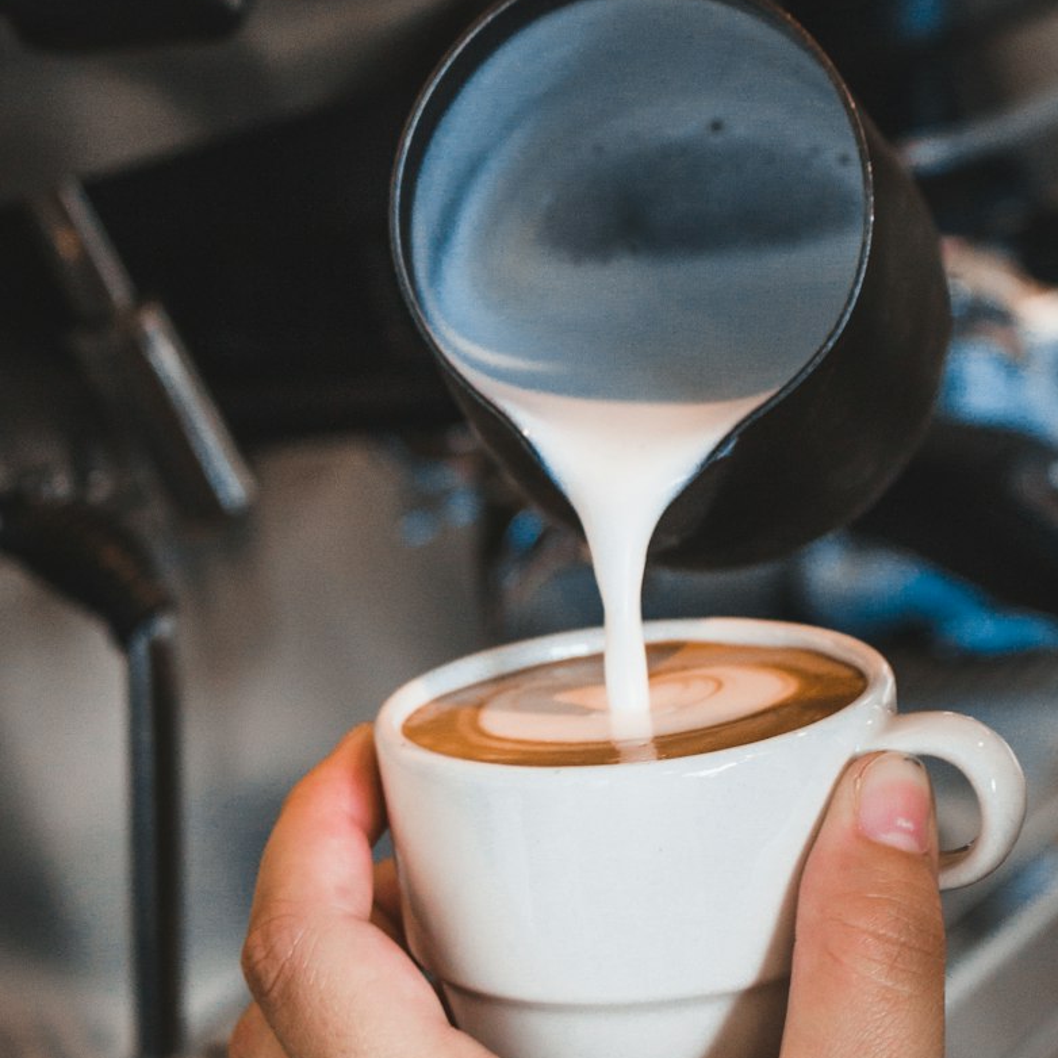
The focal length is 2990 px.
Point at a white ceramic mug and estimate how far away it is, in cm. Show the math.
Position in the image: (644, 881)
Edges: (418, 961), (1008, 754)
Apparent span = √((1008 - 418)² + (961 - 754)²) = 625 px
Actual span ≈ 10.0 cm
Depth = focal length × actual span / apparent span = 2990 × 10.0 / 625 = 47.8 cm
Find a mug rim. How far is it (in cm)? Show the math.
Position in the image: (597, 641)
Edges: (374, 723), (889, 666)
Apparent span = √((889 - 374)² + (723 - 666)²) = 518 px
Actual span ≈ 9.5 cm
Depth = focal length × actual span / apparent span = 2990 × 9.5 / 518 = 54.8 cm
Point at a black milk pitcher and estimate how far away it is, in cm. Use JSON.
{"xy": [674, 226], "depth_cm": 53.7}
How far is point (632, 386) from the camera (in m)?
0.535
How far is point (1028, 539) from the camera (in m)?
0.673
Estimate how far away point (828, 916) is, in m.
0.467
